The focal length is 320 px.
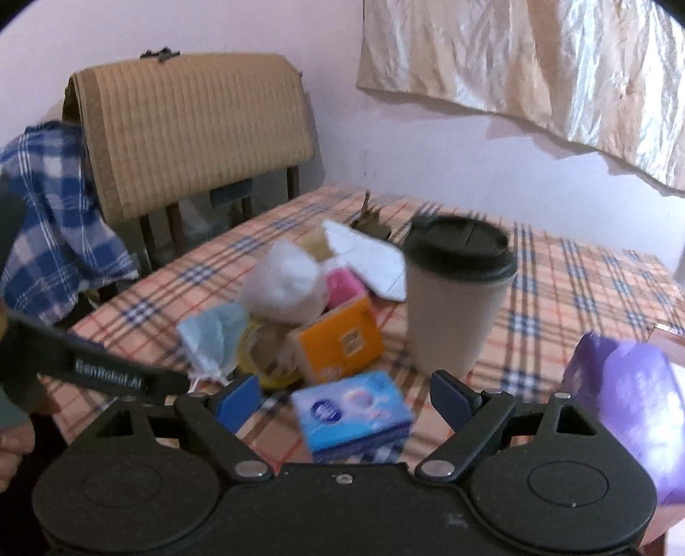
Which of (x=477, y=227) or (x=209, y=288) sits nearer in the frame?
(x=477, y=227)

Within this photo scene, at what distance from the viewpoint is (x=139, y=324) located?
0.309 m

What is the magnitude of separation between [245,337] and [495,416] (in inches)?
8.20

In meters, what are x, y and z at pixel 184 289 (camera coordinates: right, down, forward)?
(-0.203, -0.014, 0.366)

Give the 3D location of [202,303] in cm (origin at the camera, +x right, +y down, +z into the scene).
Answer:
(-16.9, 0.4, 35.0)

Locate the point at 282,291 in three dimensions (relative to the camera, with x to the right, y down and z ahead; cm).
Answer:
(-4.9, -0.7, 24.3)

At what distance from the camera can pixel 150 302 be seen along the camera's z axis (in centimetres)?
34.0

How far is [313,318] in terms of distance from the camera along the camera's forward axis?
0.261 m

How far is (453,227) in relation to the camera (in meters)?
0.232

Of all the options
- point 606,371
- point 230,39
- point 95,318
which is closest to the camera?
point 606,371

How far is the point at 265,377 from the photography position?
0.805ft

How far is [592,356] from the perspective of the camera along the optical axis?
0.179 m

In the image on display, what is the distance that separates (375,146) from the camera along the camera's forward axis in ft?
3.602

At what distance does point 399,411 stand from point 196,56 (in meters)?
1.042

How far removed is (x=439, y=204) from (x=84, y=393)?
0.697 meters

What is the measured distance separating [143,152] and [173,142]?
89 mm

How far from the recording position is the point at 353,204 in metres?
0.640

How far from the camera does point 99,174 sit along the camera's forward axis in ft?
1.827

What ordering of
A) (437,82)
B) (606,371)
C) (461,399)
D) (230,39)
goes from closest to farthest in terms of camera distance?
1. (461,399)
2. (606,371)
3. (437,82)
4. (230,39)

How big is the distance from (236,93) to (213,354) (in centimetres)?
86.8

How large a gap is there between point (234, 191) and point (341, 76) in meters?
0.608

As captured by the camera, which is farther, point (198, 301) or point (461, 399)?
point (198, 301)

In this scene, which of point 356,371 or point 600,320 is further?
point 600,320
